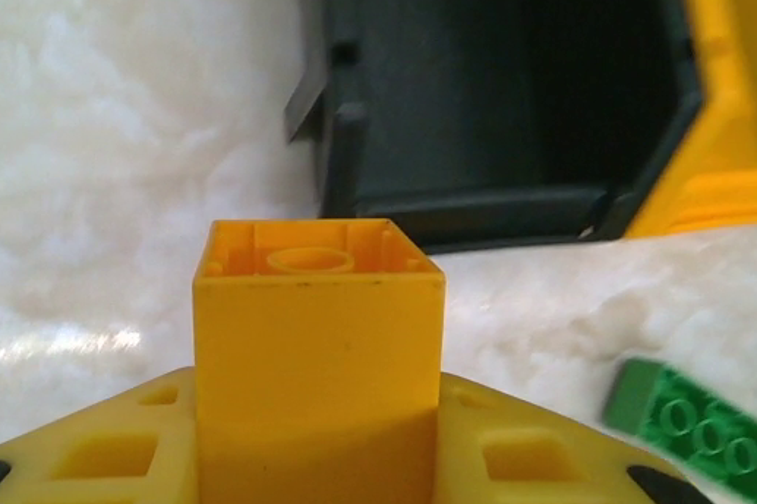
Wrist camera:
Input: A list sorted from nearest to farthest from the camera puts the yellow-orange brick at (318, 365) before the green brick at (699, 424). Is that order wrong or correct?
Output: correct
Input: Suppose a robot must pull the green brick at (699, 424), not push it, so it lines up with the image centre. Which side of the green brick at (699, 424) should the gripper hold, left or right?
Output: left
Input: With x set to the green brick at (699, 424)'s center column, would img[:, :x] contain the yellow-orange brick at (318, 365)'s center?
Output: yes
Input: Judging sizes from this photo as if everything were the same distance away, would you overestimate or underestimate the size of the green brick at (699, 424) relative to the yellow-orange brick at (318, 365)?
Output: underestimate
